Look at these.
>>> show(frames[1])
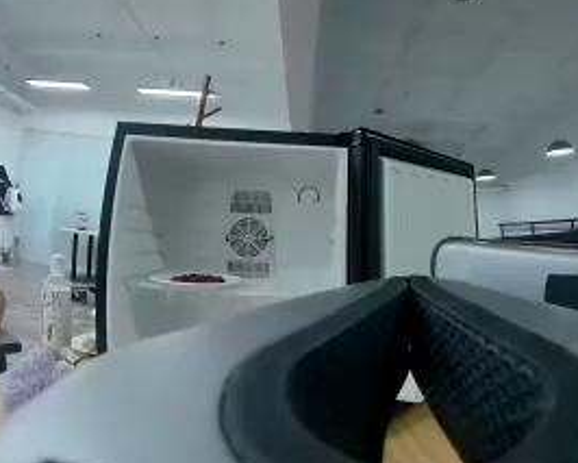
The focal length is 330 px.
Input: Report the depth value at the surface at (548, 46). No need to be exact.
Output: Roughly 260cm from the viewpoint.
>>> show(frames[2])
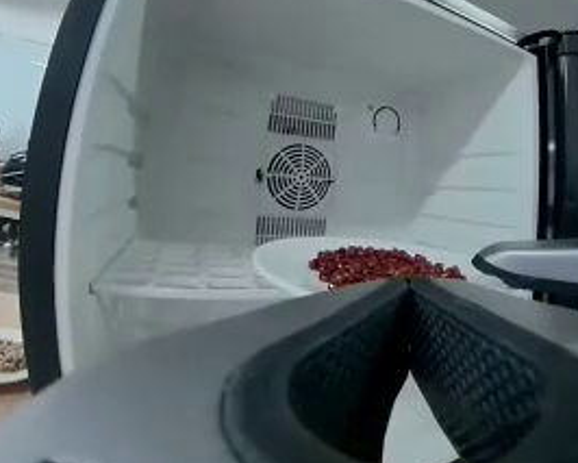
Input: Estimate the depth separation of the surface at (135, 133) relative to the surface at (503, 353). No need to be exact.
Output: About 22cm.
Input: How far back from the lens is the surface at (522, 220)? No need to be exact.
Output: The camera is 28cm from the surface at (522, 220).
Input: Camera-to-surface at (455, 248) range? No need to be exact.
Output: Depth: 38cm.
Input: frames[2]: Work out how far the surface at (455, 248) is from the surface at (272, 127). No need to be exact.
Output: Just about 27cm.
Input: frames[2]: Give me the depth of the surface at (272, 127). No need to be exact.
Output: The surface at (272, 127) sits about 39cm away.
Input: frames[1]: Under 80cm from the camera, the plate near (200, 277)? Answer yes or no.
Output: yes
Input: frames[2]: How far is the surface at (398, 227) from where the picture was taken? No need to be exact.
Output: About 46cm.
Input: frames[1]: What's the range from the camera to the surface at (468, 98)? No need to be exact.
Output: 410cm from the camera.
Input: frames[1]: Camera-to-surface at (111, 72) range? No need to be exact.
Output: Approximately 526cm.
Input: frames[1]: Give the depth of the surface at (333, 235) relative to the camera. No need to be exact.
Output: Its depth is about 71cm.
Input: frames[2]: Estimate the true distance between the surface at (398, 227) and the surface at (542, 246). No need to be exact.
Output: About 32cm, straight-line.
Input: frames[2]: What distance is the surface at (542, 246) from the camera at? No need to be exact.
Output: It's 14cm away.
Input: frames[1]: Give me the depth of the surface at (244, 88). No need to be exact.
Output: It's roughly 521cm from the lens.
